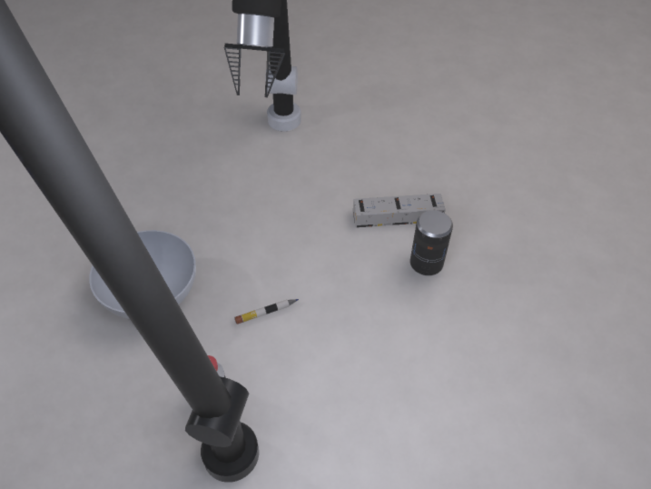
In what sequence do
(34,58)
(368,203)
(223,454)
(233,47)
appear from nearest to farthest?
1. (34,58)
2. (223,454)
3. (233,47)
4. (368,203)

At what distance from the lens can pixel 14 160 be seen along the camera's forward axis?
138.3 centimetres

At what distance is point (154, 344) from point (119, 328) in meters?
0.48

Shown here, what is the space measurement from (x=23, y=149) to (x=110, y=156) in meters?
0.97

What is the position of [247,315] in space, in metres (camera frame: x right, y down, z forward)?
(-0.140, 0.128, 1.104)

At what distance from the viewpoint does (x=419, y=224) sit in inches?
43.36

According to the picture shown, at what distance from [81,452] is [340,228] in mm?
618

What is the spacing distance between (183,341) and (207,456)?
321mm

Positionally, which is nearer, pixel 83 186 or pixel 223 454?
pixel 83 186

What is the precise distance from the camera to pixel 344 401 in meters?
1.01

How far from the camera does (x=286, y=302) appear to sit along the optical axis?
112.3 centimetres

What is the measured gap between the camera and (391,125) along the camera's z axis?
1.46m

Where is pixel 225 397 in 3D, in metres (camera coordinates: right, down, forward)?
(-0.129, 0.198, 0.794)

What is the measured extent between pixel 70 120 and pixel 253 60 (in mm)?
1217

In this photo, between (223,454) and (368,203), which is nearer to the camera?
(223,454)

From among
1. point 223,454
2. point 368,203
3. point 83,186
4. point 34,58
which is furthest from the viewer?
point 368,203

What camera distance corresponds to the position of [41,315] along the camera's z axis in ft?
3.68

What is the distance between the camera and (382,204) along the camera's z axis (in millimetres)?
1245

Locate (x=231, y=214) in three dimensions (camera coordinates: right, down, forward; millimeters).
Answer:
(-196, -63, 1280)

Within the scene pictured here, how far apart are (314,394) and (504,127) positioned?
0.82m

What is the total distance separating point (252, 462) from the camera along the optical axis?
0.92 meters

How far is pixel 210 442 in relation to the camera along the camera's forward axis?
828 mm

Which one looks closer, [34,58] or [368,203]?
[34,58]
